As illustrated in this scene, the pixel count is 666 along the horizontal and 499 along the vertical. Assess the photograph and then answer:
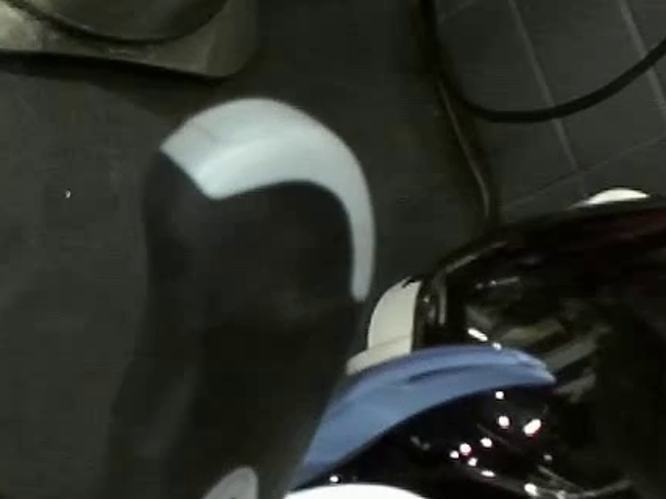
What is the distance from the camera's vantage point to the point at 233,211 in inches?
6.32

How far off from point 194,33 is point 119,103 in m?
0.041

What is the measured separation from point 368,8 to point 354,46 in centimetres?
2.6

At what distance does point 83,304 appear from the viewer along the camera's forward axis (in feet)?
1.352

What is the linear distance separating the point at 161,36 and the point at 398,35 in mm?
161

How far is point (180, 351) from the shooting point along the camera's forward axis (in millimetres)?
178

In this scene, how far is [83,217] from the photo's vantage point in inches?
16.69

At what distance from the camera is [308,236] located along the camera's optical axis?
170mm

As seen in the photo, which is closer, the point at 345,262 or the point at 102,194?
the point at 345,262

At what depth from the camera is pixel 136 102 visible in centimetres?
45.8

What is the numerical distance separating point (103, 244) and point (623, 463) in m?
0.288

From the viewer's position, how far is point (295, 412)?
0.623 feet

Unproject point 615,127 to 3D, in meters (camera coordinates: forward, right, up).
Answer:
(0.504, 0.112, 0.051)

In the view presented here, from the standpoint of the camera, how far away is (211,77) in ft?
1.515

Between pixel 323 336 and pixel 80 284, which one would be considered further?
pixel 80 284

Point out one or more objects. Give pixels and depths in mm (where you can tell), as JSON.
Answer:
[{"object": "black handle", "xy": [248, 304], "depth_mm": 172}, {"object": "blue utensil", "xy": [410, 393]}]

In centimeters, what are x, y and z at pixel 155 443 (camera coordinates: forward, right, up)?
(18.9, -2.9, -3.2)
